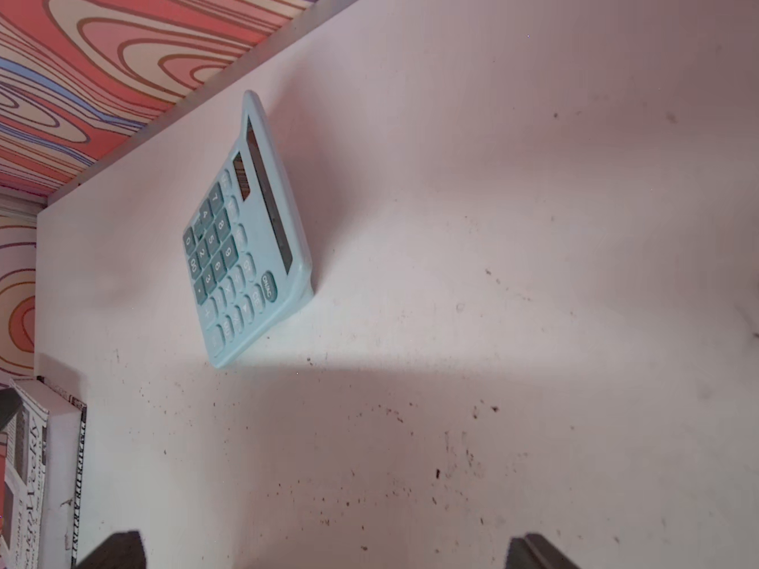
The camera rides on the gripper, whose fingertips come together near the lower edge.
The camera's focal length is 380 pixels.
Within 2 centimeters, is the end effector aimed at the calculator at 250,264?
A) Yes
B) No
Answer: B) No
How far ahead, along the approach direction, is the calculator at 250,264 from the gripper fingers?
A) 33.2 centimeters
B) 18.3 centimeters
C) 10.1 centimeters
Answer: B) 18.3 centimeters
